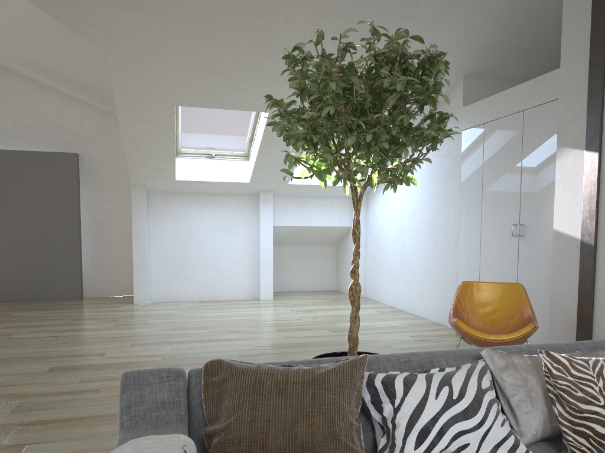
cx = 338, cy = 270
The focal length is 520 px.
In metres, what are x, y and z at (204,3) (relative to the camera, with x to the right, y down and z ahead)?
(-1.15, -2.27, 4.46)

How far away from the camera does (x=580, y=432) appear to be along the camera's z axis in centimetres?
171

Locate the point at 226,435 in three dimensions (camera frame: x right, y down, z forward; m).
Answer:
(-0.33, 0.49, 1.55)

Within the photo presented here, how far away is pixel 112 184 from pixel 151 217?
1.17 m

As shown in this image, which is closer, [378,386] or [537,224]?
[378,386]

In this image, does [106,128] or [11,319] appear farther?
[106,128]

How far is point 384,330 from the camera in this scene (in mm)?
5955

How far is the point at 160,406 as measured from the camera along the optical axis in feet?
5.43

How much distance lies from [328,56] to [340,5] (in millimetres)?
2924

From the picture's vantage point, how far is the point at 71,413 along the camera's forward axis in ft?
10.6

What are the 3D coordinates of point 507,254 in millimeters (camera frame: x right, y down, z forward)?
(1631, -149, 5062)

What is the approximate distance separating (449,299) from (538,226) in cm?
176

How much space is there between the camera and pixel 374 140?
205cm

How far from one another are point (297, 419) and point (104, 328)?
16.4 feet

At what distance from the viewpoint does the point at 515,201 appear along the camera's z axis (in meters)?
4.94

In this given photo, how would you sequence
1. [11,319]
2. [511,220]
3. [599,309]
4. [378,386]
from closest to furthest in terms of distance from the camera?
1. [378,386]
2. [599,309]
3. [511,220]
4. [11,319]

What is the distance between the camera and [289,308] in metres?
7.48

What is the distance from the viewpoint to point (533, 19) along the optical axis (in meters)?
5.04

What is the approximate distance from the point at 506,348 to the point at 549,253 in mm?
2679

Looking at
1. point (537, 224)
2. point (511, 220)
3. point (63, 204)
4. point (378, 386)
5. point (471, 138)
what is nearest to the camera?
point (378, 386)

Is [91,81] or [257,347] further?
[91,81]

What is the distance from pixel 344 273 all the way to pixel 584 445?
757 cm

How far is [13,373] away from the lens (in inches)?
161
